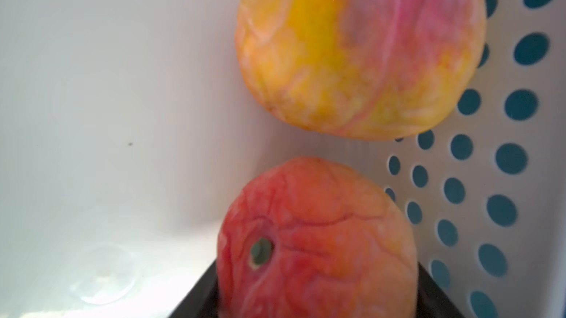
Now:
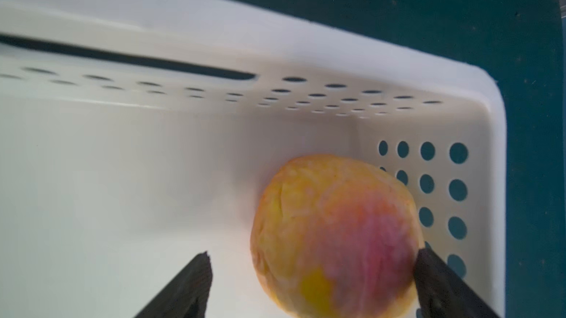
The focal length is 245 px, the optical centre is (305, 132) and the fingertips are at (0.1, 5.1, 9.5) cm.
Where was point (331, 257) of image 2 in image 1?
out of view
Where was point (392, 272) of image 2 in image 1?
[438, 16]
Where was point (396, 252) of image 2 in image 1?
out of view
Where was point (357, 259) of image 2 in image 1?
out of view
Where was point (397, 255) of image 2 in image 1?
out of view
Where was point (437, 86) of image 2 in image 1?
out of view
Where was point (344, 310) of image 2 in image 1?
[358, 54]
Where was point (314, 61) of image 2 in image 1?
out of view
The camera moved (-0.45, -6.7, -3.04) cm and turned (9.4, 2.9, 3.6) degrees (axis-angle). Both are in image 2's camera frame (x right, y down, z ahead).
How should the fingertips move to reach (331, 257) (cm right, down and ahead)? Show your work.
Same point in image 1: out of view, so can't triangulate
Estimated depth ≈ 9.0 cm
Right of the camera ≈ 1.0 cm
Down from the camera ≈ 4.3 cm
Offset = (right, down, depth) − fingertips = (1.0, 4.3, 9.0) − (0.1, 5.1, 9.5) = (0.9, -0.8, -0.5) cm
Would the fingertips close on that exact spot? yes
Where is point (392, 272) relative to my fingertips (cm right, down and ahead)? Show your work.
Same point in image 1: (438, 16)
Lens distortion: small
Without the rotation = (438, 16) rotated by (-9.4, -2.9, -3.6) degrees = (409, 57)
Shift in y = 57 − 272 = -215 px
Pixels from centre = 57 − 132 = -75 px
Depth = (focal length × move down − pixels from centre × move ahead) / shift = (245 × (-6.7) − (-75) × (-3.04)) / (-215) = (-1641.5 − 228) / (-215) = -1869.5 / (-215) = 8.7 cm
Right of the camera ≈ 3.1 cm
Down from the camera ≈ 4.6 cm
Offset = (right, down, depth) − fingertips = (3.1, 4.6, 8.7) − (0.1, 5.1, 9.5) = (3.0, -0.5, -0.8) cm
Would the fingertips close on that exact spot? maybe
